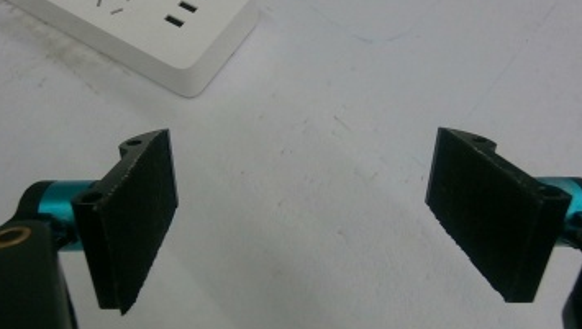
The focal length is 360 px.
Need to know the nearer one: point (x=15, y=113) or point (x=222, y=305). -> Point (x=222, y=305)
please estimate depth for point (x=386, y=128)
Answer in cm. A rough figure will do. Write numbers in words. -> Twenty-three centimetres
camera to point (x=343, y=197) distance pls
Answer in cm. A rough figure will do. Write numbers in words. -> Twenty-one centimetres
